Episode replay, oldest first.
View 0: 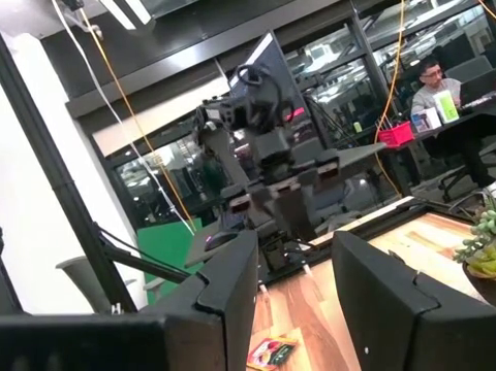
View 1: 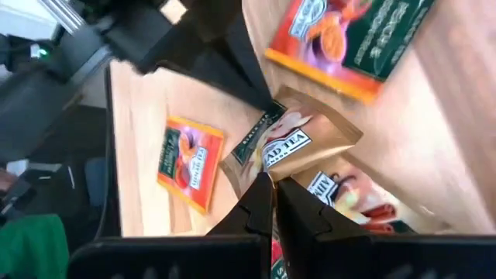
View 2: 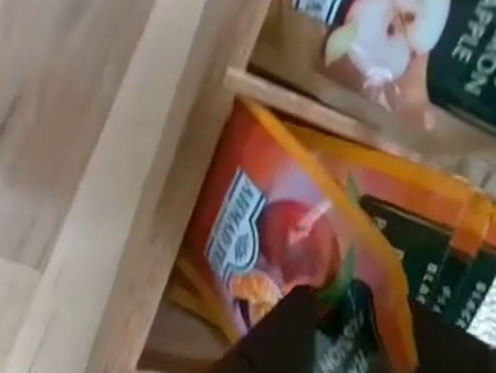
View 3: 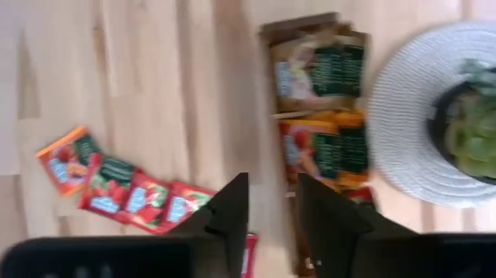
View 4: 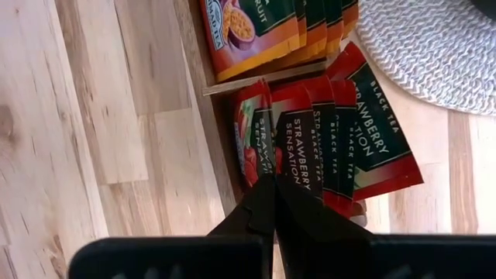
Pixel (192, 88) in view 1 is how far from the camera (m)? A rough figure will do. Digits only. 0.2
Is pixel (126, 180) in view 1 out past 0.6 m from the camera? No.
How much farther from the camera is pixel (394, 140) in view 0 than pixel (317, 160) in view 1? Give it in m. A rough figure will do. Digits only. 2.2
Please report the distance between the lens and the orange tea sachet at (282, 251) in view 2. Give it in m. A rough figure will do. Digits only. 0.1
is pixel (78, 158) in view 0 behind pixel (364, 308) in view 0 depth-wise Yes.
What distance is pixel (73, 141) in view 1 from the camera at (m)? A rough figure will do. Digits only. 1.4
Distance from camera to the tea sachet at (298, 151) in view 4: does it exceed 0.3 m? No.
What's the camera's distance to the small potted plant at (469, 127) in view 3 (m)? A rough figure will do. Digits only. 0.2
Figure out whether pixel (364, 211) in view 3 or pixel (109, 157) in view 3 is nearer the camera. pixel (364, 211) in view 3
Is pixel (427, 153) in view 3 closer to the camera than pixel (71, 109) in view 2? No.
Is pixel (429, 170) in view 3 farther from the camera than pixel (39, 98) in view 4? Yes.
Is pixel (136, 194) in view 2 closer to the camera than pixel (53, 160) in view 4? Yes.
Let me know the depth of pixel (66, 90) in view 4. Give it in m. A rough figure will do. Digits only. 0.2
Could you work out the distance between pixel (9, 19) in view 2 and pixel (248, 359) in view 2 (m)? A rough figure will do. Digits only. 0.1
